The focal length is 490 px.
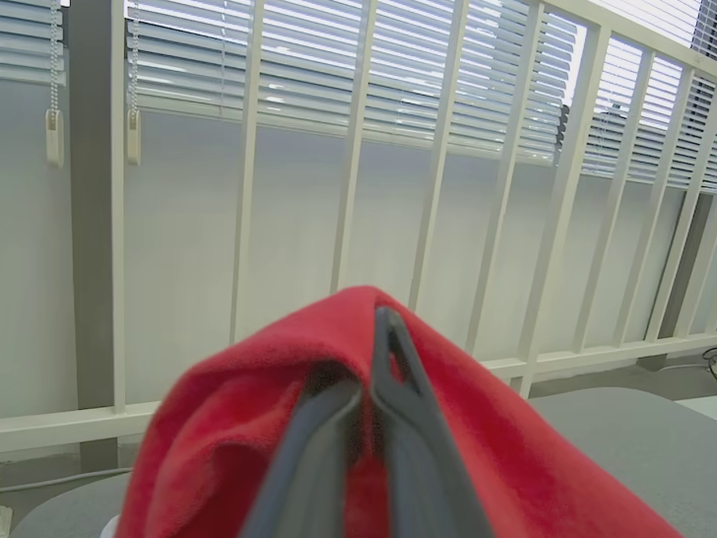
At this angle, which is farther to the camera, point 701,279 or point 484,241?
point 701,279

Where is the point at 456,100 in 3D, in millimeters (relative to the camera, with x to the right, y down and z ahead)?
(194, -338, 984)

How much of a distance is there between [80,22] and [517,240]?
97.0cm

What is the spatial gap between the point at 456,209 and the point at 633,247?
0.64 m

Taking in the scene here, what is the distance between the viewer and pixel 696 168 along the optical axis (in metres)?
1.39

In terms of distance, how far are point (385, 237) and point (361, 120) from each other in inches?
10.57

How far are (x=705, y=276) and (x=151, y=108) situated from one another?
1693mm

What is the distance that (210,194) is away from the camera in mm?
889

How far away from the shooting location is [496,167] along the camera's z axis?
43.58 inches

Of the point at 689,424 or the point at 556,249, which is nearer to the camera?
the point at 689,424

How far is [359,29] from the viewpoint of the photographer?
0.88 meters

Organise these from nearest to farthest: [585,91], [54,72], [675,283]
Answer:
[54,72]
[585,91]
[675,283]

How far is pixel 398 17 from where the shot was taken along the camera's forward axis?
2.939 feet

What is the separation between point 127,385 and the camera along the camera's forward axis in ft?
2.85

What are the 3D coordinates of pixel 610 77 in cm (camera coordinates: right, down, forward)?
(58.9, -44.9, 115.1)

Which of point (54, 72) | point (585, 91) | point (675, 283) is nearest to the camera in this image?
point (54, 72)

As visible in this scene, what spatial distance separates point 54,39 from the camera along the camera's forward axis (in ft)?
2.35

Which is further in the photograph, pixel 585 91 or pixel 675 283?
pixel 675 283

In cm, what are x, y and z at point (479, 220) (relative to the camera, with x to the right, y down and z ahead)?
(27.5, -11.1, 112.2)

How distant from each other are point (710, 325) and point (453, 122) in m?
1.35

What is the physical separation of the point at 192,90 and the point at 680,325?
163.0 centimetres

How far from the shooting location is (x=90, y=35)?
0.70 metres

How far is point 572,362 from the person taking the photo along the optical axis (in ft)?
4.30
